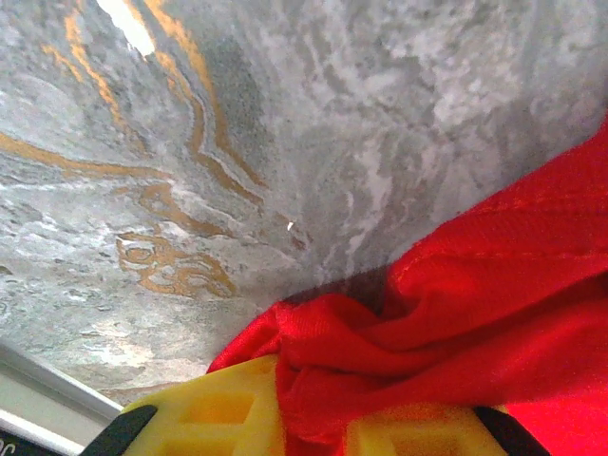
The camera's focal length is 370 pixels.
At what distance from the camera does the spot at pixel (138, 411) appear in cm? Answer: Roughly 6.2 cm.
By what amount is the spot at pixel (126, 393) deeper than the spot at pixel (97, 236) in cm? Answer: Roughly 3.6 cm.
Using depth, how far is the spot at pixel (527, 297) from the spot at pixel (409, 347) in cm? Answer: Roughly 2.1 cm.
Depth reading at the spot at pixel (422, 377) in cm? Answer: Roughly 6.5 cm.
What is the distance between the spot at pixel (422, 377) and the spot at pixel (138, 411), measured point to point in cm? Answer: Roughly 4.9 cm.
